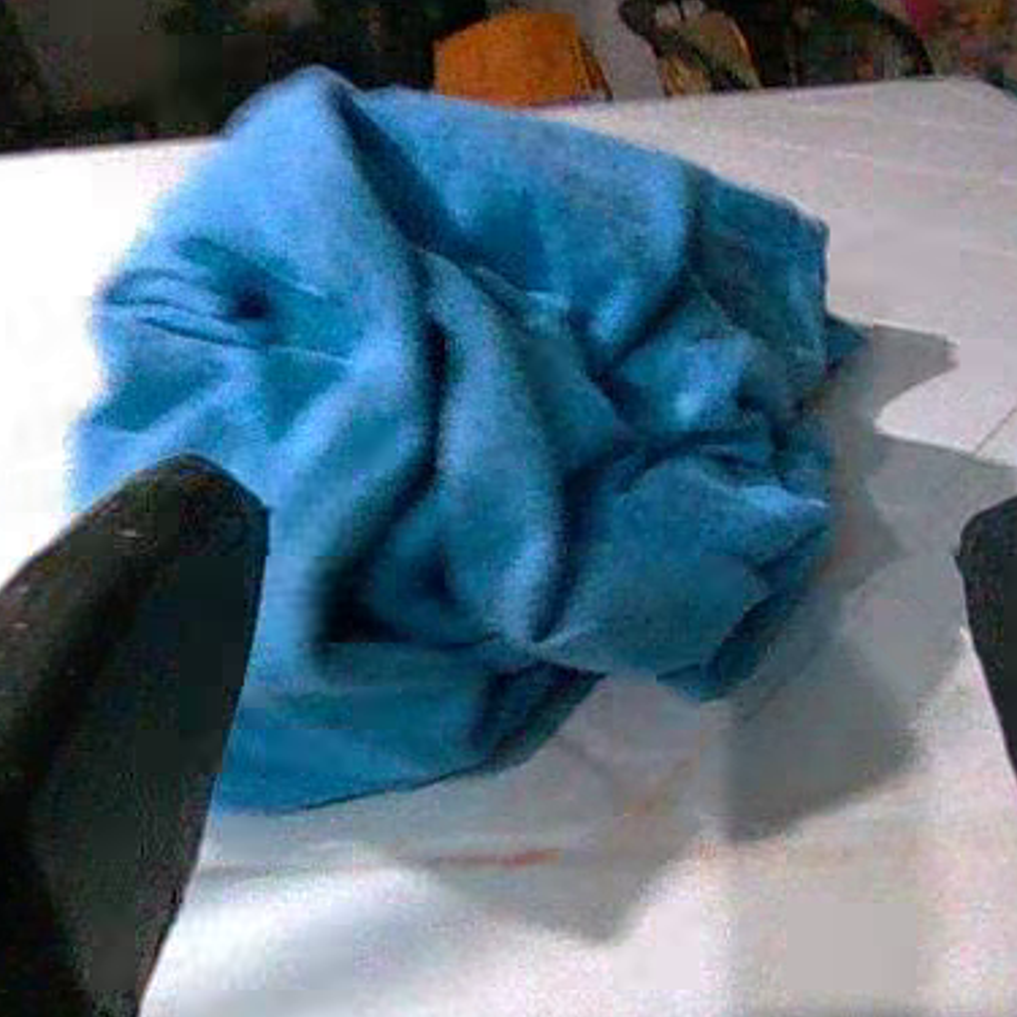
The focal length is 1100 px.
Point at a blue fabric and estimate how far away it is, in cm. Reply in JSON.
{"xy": [505, 356], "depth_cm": 17.5}
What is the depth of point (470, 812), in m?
0.184
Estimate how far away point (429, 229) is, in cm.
21.6
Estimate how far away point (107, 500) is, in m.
0.084
